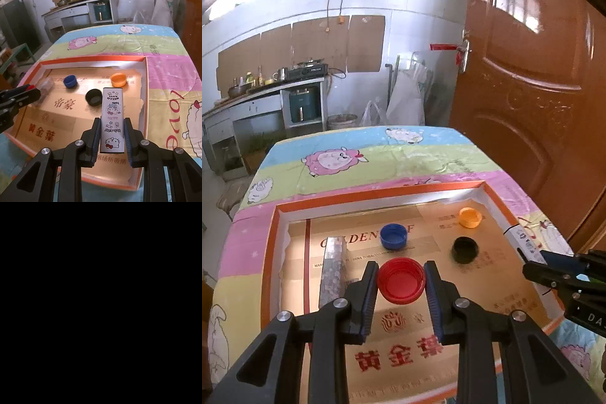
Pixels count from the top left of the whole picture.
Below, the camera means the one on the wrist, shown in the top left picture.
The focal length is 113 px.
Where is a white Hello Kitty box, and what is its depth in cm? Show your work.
Pixel: (112, 118)
Endpoints: (101, 120), (123, 120)
Size in pixels = 123 - 101 = 22 px
True size ~ 2.4 cm
Depth = focal length * true size / size in pixels = 113 * 2.4 / 22 = 12.3 cm
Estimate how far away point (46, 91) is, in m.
0.232
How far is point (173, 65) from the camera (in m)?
0.242
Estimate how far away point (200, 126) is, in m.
0.144
